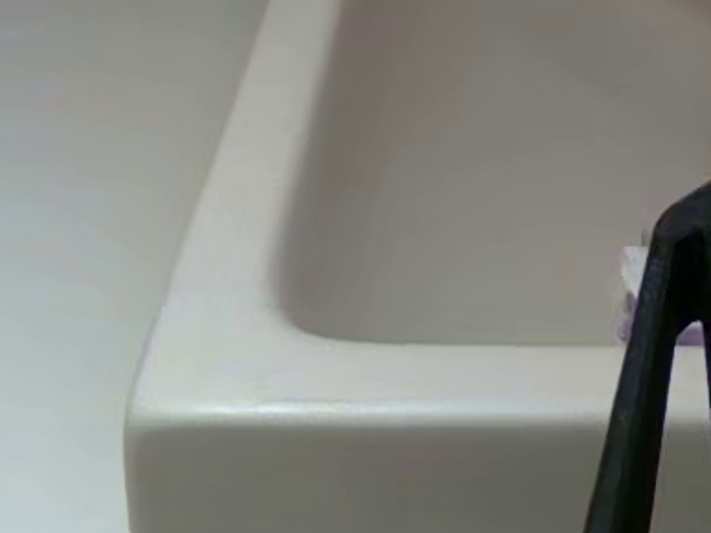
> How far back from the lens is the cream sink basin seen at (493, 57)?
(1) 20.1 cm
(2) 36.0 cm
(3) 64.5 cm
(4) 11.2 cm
2
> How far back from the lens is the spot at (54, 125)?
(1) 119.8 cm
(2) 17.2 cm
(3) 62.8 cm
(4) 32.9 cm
4
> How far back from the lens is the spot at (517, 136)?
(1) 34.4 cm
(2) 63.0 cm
1
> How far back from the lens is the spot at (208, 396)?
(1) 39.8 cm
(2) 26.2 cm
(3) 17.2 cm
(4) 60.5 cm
3
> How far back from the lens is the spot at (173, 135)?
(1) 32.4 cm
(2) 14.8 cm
1
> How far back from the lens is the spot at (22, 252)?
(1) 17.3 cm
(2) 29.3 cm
2
